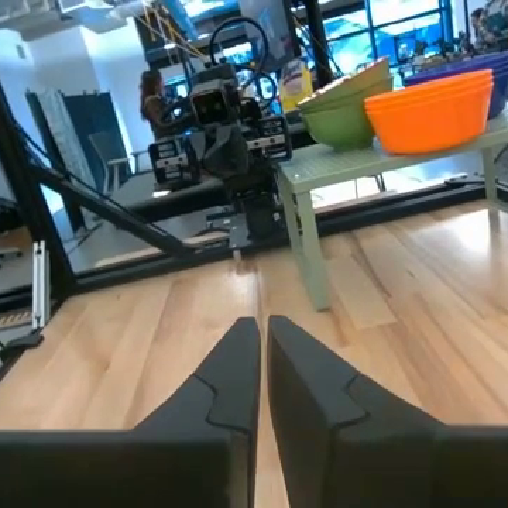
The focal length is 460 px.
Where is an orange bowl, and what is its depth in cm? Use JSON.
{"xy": [429, 109], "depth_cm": 43.6}
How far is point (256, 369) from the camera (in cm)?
7.8
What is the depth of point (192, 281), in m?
0.711
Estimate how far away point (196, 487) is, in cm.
3.6
